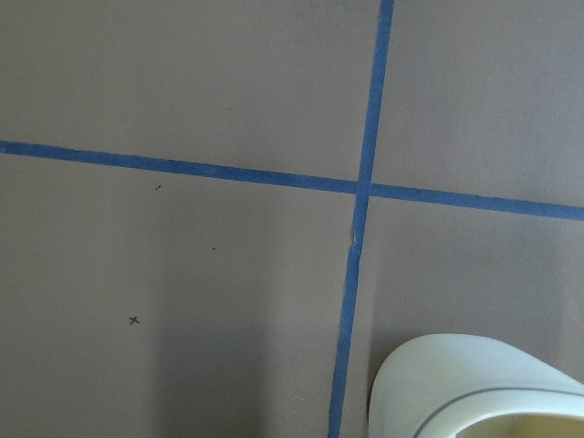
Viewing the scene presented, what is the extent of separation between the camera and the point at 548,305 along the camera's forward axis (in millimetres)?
326

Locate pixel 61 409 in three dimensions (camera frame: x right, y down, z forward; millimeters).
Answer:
(-187, 155, 339)

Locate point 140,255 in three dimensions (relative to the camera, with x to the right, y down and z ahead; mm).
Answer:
(-121, 30, 334)

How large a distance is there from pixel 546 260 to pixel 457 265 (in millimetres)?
68

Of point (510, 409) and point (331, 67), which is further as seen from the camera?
point (331, 67)

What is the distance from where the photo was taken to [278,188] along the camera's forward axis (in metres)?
0.33

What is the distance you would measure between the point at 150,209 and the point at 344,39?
0.661ft

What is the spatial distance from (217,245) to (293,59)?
0.16 m

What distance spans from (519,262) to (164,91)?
0.31 meters

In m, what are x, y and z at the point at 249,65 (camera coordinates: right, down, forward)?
(-0.034, -0.119, 0.329)

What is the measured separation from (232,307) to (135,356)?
87 millimetres

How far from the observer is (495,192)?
1.069 ft

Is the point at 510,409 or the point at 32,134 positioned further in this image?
the point at 32,134

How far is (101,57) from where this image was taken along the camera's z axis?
0.33 meters

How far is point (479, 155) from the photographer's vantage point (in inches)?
12.81

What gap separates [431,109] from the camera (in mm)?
326

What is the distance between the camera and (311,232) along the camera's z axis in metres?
0.33

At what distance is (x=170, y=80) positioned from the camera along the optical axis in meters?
0.33

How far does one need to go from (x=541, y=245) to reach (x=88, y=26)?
39.4 centimetres

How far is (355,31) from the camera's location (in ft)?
1.07

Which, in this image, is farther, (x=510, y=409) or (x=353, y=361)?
(x=353, y=361)
